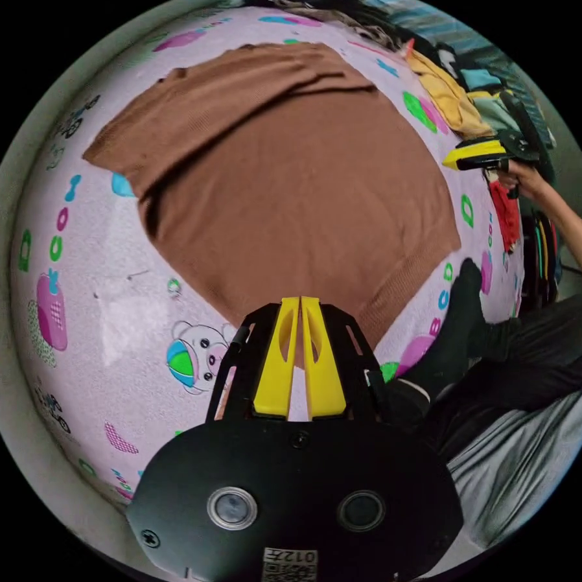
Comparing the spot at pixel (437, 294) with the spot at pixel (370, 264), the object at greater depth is the spot at pixel (437, 294).
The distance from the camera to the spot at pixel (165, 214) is 181mm.
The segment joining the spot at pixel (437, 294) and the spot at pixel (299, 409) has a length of 352mm.
